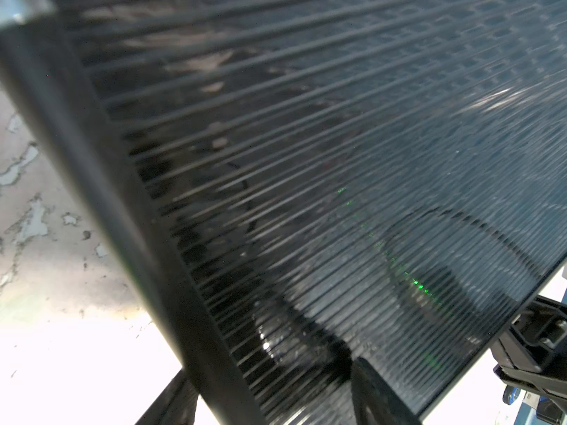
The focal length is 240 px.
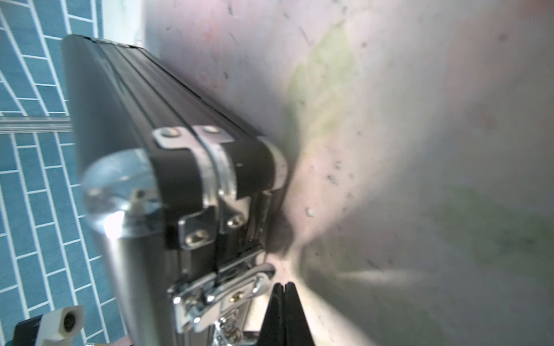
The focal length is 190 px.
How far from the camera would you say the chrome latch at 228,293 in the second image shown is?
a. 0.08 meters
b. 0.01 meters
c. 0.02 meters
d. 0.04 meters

a

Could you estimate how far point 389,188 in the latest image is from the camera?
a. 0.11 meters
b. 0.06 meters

b

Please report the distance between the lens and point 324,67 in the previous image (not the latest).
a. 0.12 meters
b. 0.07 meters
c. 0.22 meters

b

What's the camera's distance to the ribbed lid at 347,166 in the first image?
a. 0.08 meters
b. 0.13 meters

a

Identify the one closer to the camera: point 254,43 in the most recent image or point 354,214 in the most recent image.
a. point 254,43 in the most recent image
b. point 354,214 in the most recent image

b

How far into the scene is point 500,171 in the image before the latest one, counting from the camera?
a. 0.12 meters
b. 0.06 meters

a

